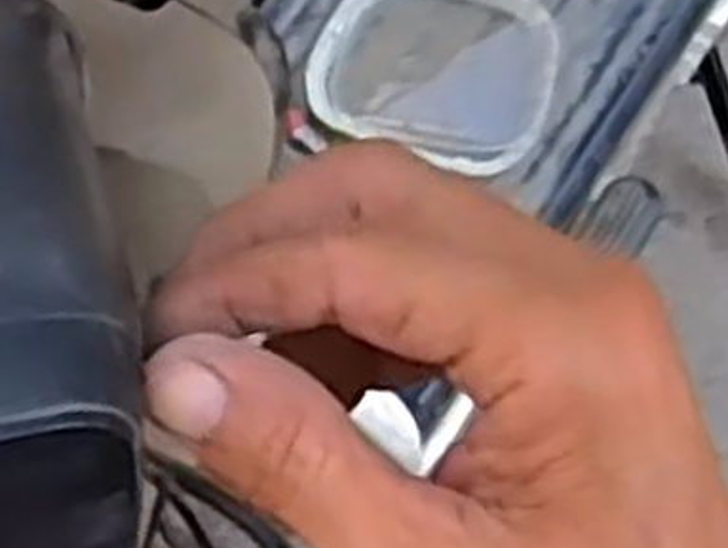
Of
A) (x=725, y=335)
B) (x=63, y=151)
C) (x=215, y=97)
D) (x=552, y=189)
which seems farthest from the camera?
(x=725, y=335)

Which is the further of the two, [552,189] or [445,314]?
[552,189]

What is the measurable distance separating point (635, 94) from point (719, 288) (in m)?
0.370

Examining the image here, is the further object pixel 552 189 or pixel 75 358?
pixel 552 189

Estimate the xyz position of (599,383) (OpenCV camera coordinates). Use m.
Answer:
(0.040, 0.019, 0.262)

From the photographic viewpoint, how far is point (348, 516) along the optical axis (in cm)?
26.3

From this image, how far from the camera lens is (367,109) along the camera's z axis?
0.915 metres

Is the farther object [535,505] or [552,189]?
[552,189]

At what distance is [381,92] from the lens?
0.921 m

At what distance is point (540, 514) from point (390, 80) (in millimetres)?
680

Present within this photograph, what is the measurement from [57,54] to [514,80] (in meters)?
0.648

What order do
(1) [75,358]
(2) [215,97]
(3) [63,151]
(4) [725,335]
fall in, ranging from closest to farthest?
(1) [75,358] < (3) [63,151] < (2) [215,97] < (4) [725,335]

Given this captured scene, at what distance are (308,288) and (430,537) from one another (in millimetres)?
49

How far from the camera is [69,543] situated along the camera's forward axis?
0.281 metres

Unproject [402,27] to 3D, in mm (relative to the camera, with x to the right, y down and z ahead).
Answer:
(22, -149, 937)

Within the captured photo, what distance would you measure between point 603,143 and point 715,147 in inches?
13.74

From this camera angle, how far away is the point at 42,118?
28.6 cm

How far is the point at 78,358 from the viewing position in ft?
0.843

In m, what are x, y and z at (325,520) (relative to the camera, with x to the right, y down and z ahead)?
(-0.007, 0.043, 0.264)

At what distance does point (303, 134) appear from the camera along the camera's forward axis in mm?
897

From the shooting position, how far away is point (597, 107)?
930 millimetres

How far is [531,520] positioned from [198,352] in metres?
0.065

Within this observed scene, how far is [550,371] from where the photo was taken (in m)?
0.261
